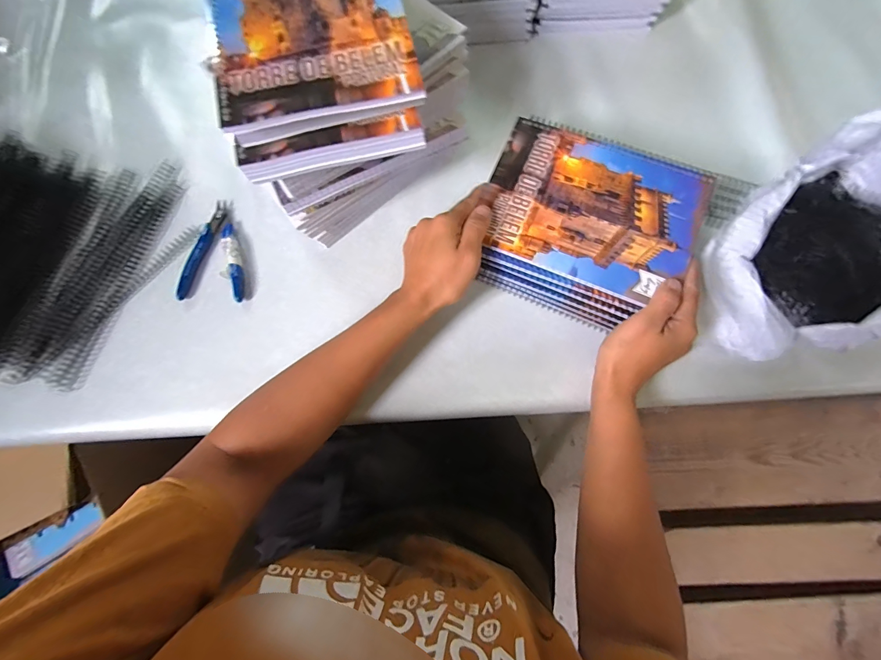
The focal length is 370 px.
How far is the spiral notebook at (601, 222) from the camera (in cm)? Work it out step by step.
Opposite edges: (490, 178), (692, 246)
Physical size across the view ~ 19.9 cm
Size in the image = sqrt((692 - 490)**2 + (246 - 178)**2) = 213 px
Depth = focal length * physical size / size in the image = 370 * 19.9 / 213 = 34.6 cm
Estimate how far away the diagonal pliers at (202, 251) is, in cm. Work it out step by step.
Opposite edges: (226, 201), (178, 300)
Physical size across the view ~ 12.1 cm
Size in the image = sqrt((226 - 178)**2 + (300 - 201)**2) = 110 px
Depth = focal length * physical size / size in the image = 370 * 12.1 / 110 = 40.7 cm
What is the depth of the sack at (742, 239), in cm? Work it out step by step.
Opposite edges: (853, 117), (853, 347)
Physical size across the view ~ 21.0 cm
Size in the image = 347 - 117 = 230 px
Depth = focal length * physical size / size in the image = 370 * 21.0 / 230 = 33.8 cm
